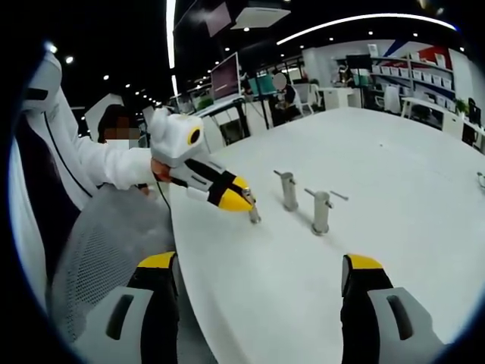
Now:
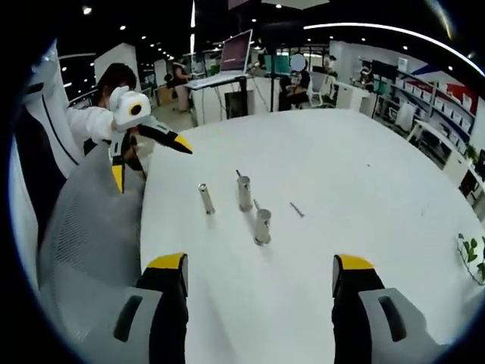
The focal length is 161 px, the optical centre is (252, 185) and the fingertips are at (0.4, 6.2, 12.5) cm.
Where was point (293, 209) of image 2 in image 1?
[336, 196]
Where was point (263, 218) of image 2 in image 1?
[322, 199]
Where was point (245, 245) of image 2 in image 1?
[304, 238]
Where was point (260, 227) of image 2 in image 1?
[319, 213]
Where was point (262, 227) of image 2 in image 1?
[322, 211]
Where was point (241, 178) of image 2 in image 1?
[283, 175]
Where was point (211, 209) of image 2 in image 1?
[256, 218]
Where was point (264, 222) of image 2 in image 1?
[325, 203]
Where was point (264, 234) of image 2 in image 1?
[324, 222]
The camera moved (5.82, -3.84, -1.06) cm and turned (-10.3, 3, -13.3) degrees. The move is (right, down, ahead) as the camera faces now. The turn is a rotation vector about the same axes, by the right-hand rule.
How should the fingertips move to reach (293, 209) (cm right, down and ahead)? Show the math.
Same point in image 1: (336, 196)
Lens distortion: too large to triangulate
Depth by eye ≈ 27.8 cm
Right of the camera ≈ 7.3 cm
Down from the camera ≈ 4.4 cm
From the fingertips = (right, down, depth) - fingertips = (7.3, 4.4, 27.8) - (0.4, 6.2, 12.5) = (6.9, -1.8, 15.3) cm
Between the fingers? no
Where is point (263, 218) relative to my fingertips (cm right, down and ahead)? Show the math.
Same point in image 1: (322, 199)
Lens distortion: too large to triangulate
Depth by eye ≈ 19.1 cm
Right of the camera = (x - centre x) · depth / focal length = (263 - 252) · 19.1 / 161 = 1.3 cm
Down from the camera = (y - centre y) · depth / focal length = (218 - 185) · 19.1 / 161 = 3.9 cm
From the fingertips = (right, down, depth) - fingertips = (1.3, 3.9, 19.1) - (0.4, 6.2, 12.5) = (0.9, -2.3, 6.6) cm
Between the fingers? no
